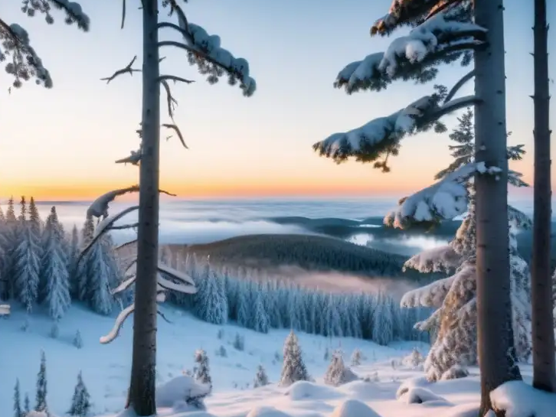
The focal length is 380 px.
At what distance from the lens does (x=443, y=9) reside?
6.88 metres

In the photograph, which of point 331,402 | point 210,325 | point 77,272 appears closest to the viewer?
point 331,402

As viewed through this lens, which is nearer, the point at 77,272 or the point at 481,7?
the point at 481,7

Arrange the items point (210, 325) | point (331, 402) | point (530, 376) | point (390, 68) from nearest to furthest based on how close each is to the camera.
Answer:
1. point (390, 68)
2. point (331, 402)
3. point (530, 376)
4. point (210, 325)

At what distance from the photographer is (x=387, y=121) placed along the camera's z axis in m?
5.87

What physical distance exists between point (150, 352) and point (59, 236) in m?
50.3

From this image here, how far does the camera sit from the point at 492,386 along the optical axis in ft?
18.6

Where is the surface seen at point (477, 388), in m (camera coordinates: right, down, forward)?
(4.51, 4.16, 8.97)

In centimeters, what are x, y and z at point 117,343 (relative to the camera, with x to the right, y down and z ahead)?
(-2331, 1969, 5107)

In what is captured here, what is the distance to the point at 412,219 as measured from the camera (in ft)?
17.6

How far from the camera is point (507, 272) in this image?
19.3ft

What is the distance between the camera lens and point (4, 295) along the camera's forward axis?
154 ft

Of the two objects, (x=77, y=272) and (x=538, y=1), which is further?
(x=77, y=272)

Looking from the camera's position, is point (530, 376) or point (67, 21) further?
point (530, 376)

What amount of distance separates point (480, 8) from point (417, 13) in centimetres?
88

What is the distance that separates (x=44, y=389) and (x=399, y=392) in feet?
98.2

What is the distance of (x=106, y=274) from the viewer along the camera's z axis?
53.8m

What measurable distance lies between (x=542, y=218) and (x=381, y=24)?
12.8 feet

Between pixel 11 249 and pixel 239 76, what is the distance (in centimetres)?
5145

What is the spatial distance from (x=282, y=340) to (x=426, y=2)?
7385cm

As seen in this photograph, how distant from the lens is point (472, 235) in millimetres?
13749

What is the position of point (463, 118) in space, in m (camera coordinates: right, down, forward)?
(6.78, -3.28, 15.29)

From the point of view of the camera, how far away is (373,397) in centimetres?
878
